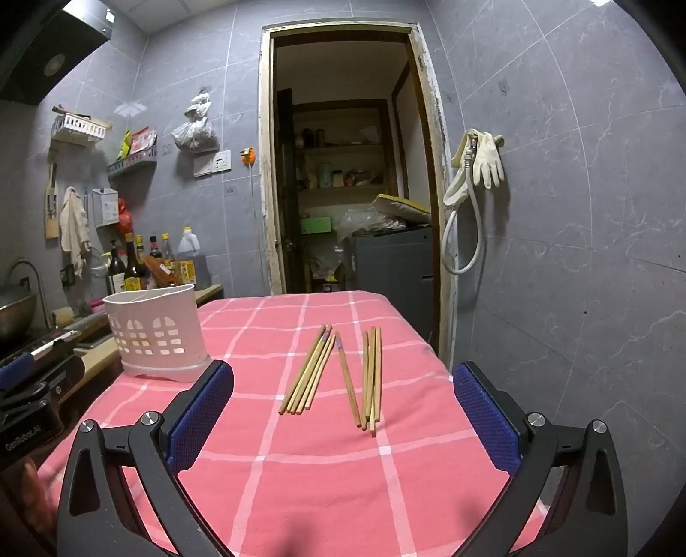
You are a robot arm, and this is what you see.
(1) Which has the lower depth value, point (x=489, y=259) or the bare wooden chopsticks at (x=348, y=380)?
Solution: the bare wooden chopsticks at (x=348, y=380)
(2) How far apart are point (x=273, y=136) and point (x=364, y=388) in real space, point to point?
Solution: 103.2 cm
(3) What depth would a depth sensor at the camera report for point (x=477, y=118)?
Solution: 76.8 cm
